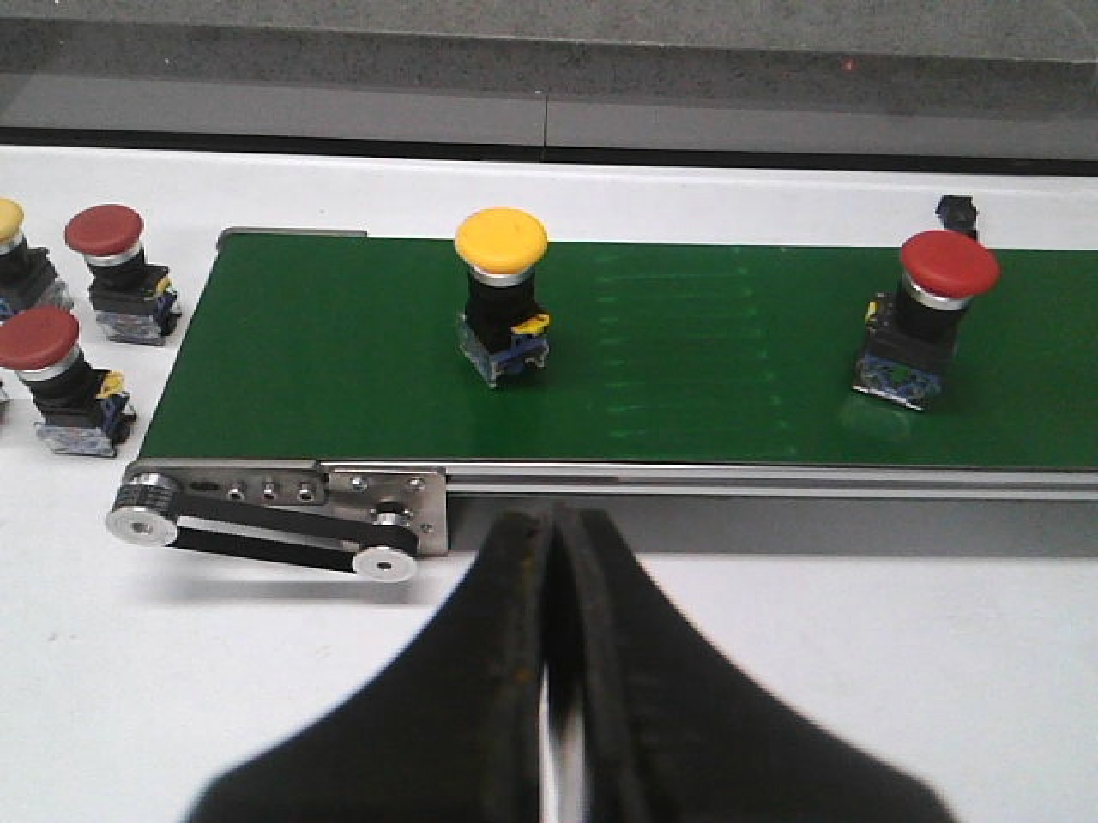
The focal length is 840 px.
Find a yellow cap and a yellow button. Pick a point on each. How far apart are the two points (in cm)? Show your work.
Yellow cap: at (9, 210), depth ≈ 44.1 cm
Yellow button: at (501, 240), depth ≈ 33.8 cm
Gap in the image plane ≈ 26.4 cm
Depth gap = 44.1 - 33.8 = 10.3 cm
Total distance = √(gap in the image plane² + depth gap²) = √(26.4² + 10.3²) = 28.3 cm
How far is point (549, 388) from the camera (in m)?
0.382
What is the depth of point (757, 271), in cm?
44.3
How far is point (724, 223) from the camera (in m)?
0.583
